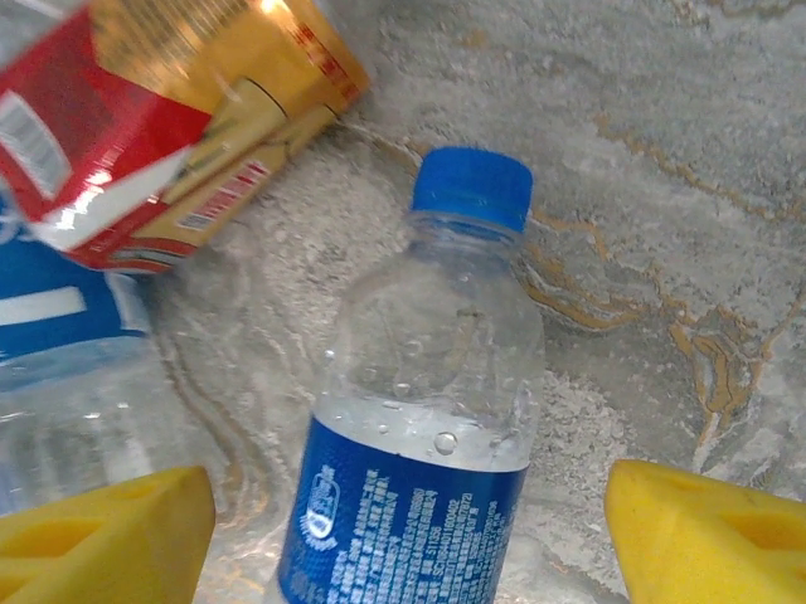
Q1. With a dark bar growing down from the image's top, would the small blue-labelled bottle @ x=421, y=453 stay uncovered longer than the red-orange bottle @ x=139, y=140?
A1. yes

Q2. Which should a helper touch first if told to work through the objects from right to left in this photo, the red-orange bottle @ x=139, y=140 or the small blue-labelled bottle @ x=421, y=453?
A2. the small blue-labelled bottle

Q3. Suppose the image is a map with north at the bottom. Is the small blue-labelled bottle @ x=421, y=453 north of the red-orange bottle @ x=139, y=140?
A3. yes

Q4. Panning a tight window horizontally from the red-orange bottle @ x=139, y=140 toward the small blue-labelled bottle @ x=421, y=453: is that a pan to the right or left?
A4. right

